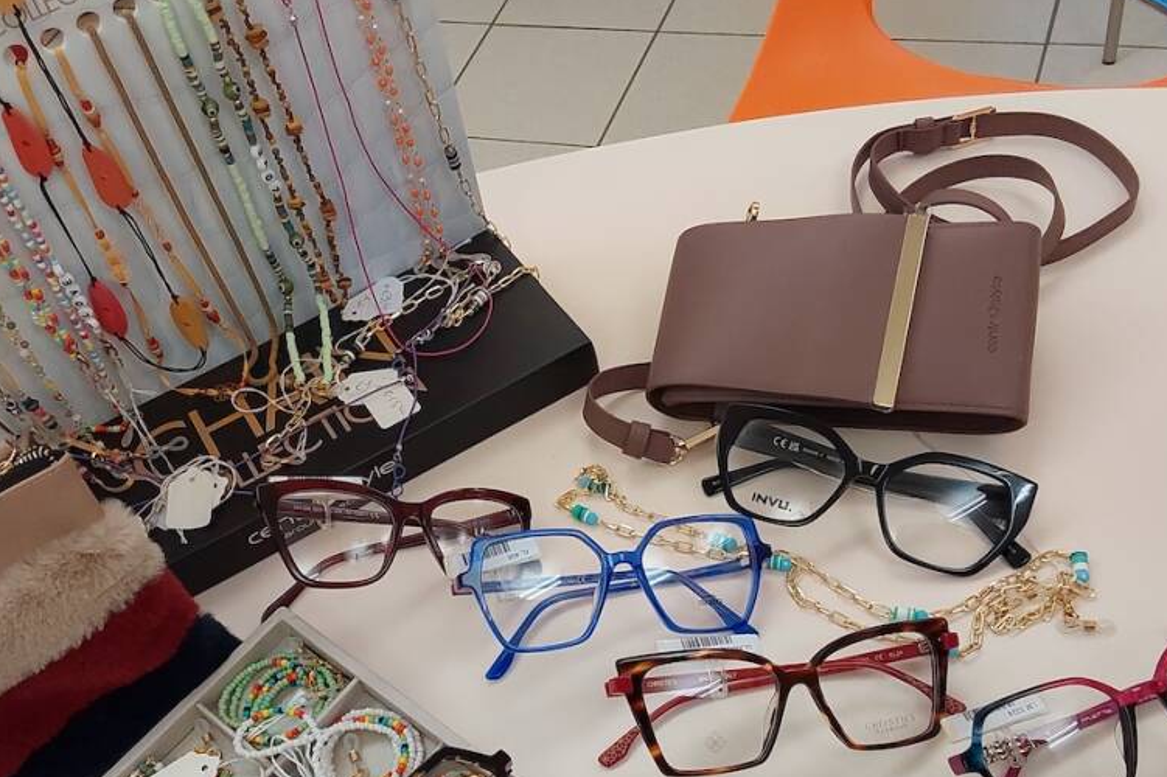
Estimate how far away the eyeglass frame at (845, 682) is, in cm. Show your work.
Edges: (606, 691), (957, 644)
Real size ≈ 14.9 cm
Apparent size = √((957 - 606)² + (691 - 644)²) = 354 px
Focal length ≈ 1290 px
Depth = focal length × real size / apparent size = 1290 × 14.9 / 354 = 54.3 cm
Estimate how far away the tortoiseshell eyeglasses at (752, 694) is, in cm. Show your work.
Edges: (606, 690), (957, 644)
Real size ≈ 14.9 cm
Apparent size = √((957 - 606)² + (690 - 644)²) = 354 px
Depth = focal length × real size / apparent size = 1290 × 14.9 / 354 = 54.3 cm
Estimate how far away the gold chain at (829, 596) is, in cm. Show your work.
Edges: (556, 504), (1092, 599)
Real size ≈ 24.7 cm
Apparent size = √((1092 - 556)² + (599 - 504)²) = 544 px
Depth = focal length × real size / apparent size = 1290 × 24.7 / 544 = 58.6 cm
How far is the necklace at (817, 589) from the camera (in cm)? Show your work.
Edges: (555, 504), (1092, 599)
Real size ≈ 24.8 cm
Apparent size = √((1092 - 555)² + (599 - 504)²) = 545 px
Depth = focal length × real size / apparent size = 1290 × 24.8 / 545 = 58.7 cm
